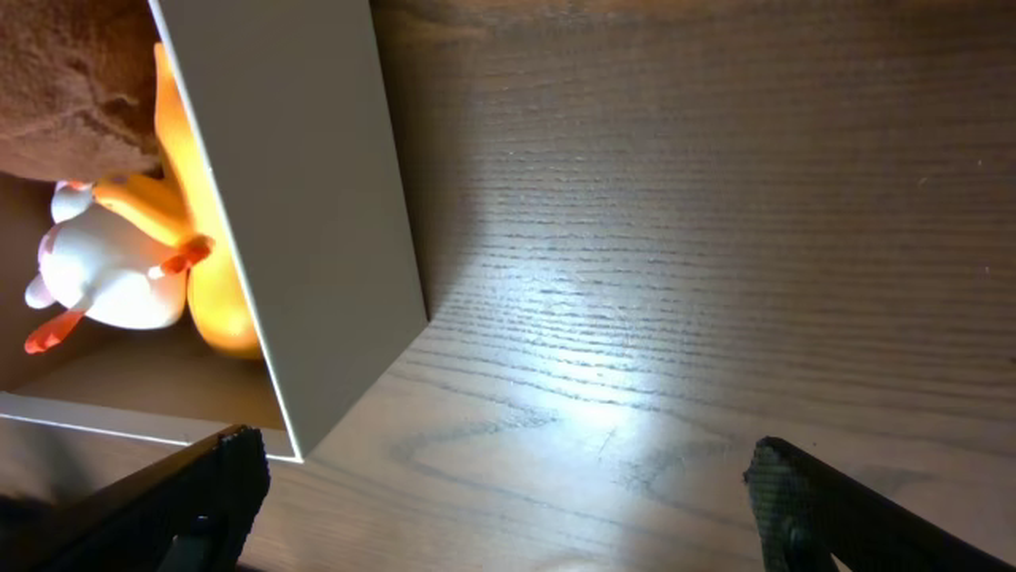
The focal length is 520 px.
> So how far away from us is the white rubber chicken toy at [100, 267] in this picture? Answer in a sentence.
In this image, the depth of the white rubber chicken toy at [100, 267] is roughly 19.4 centimeters.
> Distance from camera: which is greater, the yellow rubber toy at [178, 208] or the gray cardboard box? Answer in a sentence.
From the camera's viewpoint, the farther of the yellow rubber toy at [178, 208] and the gray cardboard box is the yellow rubber toy.
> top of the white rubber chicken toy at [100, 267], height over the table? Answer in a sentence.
Measured up from the table, the highest point of the white rubber chicken toy at [100, 267] is at 9.1 centimeters.
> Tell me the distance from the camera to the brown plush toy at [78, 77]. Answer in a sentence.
The estimated depth of the brown plush toy at [78, 77] from the camera is 18.0 centimeters.
